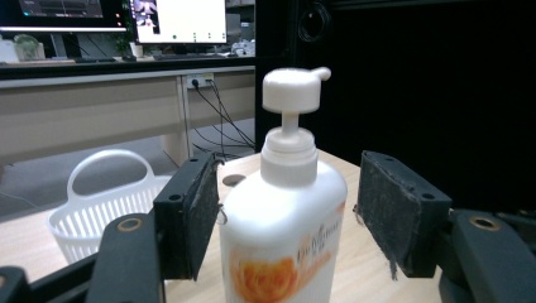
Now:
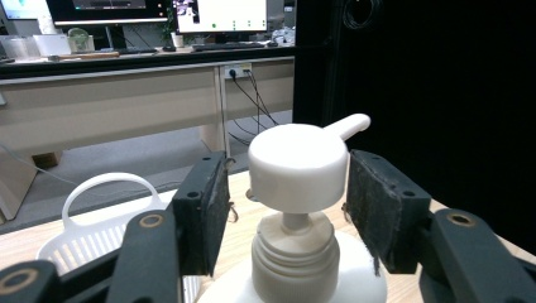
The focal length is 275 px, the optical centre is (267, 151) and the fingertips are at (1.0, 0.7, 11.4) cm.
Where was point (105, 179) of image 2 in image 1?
[103, 156]
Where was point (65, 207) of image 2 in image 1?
[69, 183]
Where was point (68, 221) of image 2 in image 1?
[71, 194]
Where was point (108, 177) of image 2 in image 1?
[105, 154]
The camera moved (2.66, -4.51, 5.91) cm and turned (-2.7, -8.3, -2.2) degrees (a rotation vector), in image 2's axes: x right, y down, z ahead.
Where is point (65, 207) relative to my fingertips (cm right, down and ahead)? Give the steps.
Match in image 1: (69, 183)
Lens distortion: small
With the camera's turn undone = (69, 183) rotated by (2.7, 8.3, 2.2) degrees = (124, 162)
Parallax in x = 124 - 65 = 59 px
Pixels from centre = 124 - 267 = -143 px
Depth = (focal length * move right - pixels from centre * move ahead) / parallax = (275 * 2.66 - (-143) * 5.91) / 59 = (731.5 - (-845.13)) / 59 = 1576.63 / 59 = 26.7 cm
Right of the camera: about -19.9 cm
Down from the camera: about 5.5 cm
Offset = (right, down, depth) - fingertips = (-19.9, 5.5, 26.7) - (1.0, 0.7, 11.4) = (-20.9, 4.8, 15.3) cm
Between the fingers? no
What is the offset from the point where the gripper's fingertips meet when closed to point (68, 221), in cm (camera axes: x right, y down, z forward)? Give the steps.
Match in image 1: (71, 194)
Lens distortion: small
With the camera's turn undone = (71, 194) rotated by (2.7, 8.3, 2.2) degrees = (126, 172)
Parallax in x = 126 - 68 = 58 px
Pixels from centre = 126 - 267 = -141 px
Depth = (focal length * move right - pixels from centre * move ahead) / parallax = (275 * 2.66 - (-141) * 5.91) / 58 = (731.5 - (-833.31)) / 58 = 1564.81 / 58 = 27.0 cm
Right of the camera: about -19.8 cm
Down from the camera: about 6.9 cm
Offset = (right, down, depth) - fingertips = (-19.8, 6.9, 27.0) - (1.0, 0.7, 11.4) = (-20.8, 6.2, 15.6) cm
Between the fingers? no
